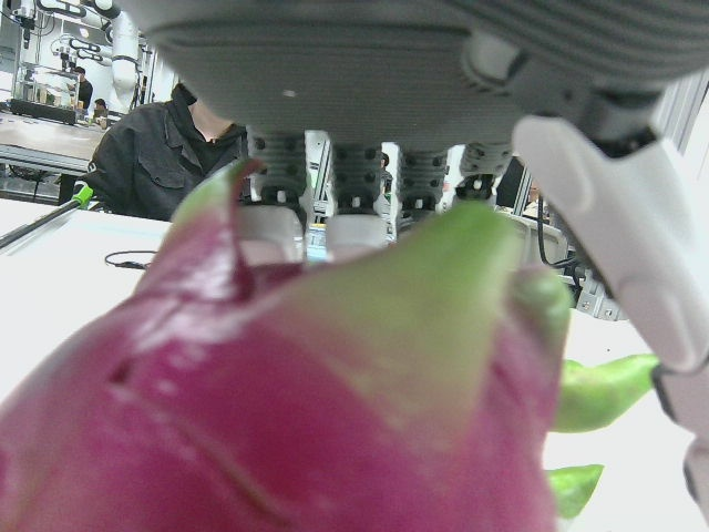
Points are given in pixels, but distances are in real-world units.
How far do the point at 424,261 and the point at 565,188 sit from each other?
2.3 cm

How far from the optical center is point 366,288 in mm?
71

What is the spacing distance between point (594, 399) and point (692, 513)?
0.397ft

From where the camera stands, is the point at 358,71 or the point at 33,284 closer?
the point at 358,71

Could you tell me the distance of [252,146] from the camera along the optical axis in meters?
0.13

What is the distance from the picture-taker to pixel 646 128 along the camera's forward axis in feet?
0.22

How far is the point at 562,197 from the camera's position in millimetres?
75

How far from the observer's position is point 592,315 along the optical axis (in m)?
0.61

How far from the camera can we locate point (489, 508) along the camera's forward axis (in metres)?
0.07

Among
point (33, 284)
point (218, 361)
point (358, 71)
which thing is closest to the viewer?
point (218, 361)

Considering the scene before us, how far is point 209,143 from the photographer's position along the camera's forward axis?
1356mm

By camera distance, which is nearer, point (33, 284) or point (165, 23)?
point (165, 23)

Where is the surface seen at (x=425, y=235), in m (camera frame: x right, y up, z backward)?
(0.011, 0.005, -0.083)

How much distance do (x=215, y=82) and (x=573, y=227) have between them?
64mm

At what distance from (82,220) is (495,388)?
996 millimetres

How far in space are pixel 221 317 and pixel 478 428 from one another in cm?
3.7

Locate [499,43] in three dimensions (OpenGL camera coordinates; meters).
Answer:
(0.019, 0.029, -0.066)

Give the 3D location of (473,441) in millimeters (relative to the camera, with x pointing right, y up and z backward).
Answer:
(15, -23, -67)

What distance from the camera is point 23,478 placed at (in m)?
0.06

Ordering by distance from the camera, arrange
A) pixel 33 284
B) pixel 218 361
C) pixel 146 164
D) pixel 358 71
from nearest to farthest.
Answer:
pixel 218 361, pixel 358 71, pixel 33 284, pixel 146 164

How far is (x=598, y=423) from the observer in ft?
0.56

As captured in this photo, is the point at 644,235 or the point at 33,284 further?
the point at 33,284

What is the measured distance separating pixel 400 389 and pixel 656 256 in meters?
0.04
